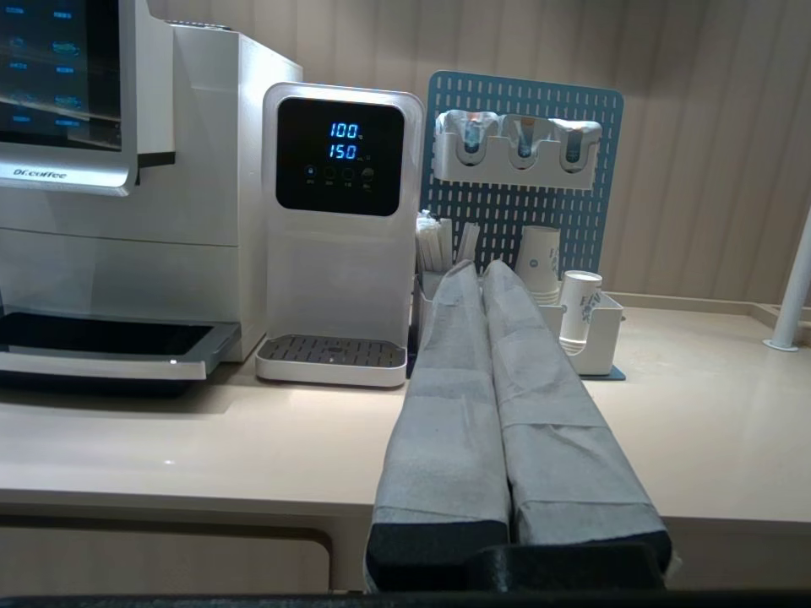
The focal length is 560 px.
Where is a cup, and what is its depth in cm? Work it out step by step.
Pixel: (539, 246)
Opposite edges: (515, 261), (558, 263)
Apparent size = sqrt((558 - 515)^2 + (263 - 261)^2) = 43 px
Actual size ≈ 6.0 cm
Depth = focal length * actual size / apparent size = 560 * 6.0 / 43 = 78.1 cm
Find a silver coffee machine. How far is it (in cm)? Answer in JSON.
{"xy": [107, 100], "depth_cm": 51.5}
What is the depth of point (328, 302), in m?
0.75
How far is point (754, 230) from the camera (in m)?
1.15
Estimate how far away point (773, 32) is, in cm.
102.9
